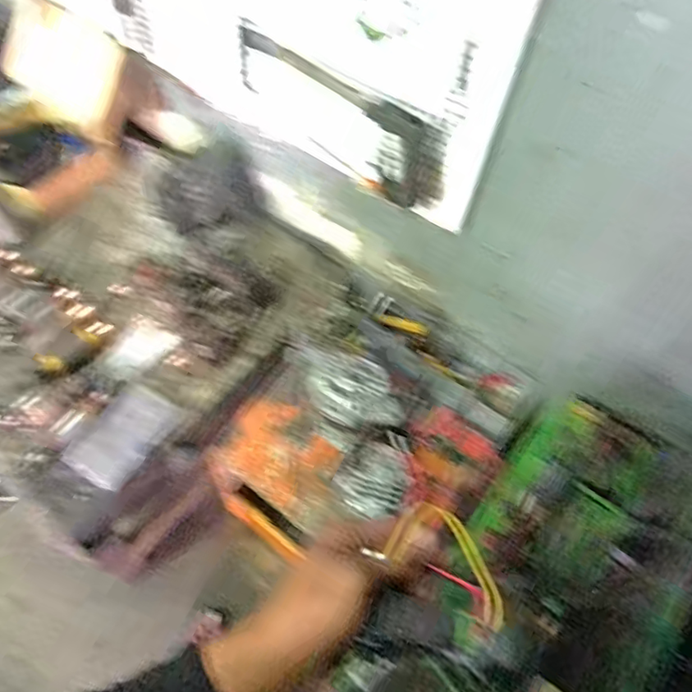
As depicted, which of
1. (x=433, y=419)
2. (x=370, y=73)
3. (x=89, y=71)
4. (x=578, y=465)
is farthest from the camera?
(x=89, y=71)

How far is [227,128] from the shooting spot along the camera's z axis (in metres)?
1.160

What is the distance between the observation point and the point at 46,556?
4.368 feet

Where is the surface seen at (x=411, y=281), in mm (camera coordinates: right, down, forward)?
(134, -131, 1159)

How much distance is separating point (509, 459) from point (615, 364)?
0.827ft

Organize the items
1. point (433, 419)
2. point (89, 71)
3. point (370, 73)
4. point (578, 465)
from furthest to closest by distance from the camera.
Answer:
1. point (89, 71)
2. point (433, 419)
3. point (578, 465)
4. point (370, 73)

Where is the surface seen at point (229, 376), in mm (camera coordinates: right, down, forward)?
(-216, 56, 1039)

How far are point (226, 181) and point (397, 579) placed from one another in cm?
97.7

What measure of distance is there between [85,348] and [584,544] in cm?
90.1

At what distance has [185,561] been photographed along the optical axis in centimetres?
136.7

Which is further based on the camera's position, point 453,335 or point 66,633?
point 66,633

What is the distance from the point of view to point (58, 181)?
1251 mm

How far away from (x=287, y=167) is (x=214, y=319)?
37.8cm

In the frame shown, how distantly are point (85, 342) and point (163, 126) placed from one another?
0.508 meters

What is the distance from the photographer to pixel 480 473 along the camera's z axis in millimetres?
1064

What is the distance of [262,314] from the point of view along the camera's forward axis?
1083 mm

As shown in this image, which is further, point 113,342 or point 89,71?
point 89,71

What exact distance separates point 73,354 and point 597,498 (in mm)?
907

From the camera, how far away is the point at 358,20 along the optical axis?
743 millimetres

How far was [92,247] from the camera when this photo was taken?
3.865ft

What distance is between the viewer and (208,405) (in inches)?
40.05

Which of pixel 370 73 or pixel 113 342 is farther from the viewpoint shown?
pixel 113 342

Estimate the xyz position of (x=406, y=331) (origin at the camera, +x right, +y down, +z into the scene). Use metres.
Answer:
(0.123, -0.030, 1.151)
